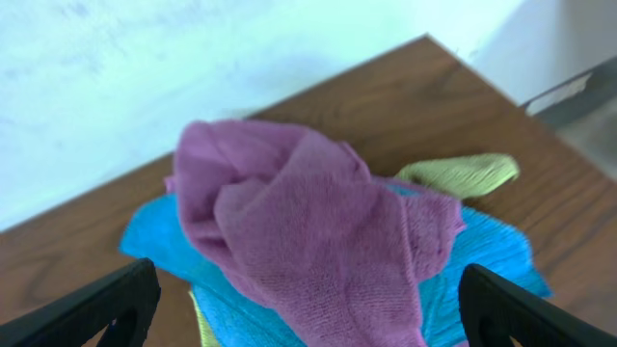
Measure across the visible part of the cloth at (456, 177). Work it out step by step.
Actual span ≈ 8.5 cm
Edges: (417, 182), (519, 170)
Apparent span = √((519 - 417)² + (182 - 170)²) = 103 px
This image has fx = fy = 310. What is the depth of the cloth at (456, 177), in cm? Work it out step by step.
Depth = focal length · actual span / apparent span = 310 · 8.5 / 103 = 25.6 cm
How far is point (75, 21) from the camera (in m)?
0.260
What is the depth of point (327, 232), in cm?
20.8
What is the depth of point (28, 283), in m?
0.313
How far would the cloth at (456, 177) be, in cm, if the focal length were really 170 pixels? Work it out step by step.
Depth = focal length · actual span / apparent span = 170 · 8.5 / 103 = 14.0 cm
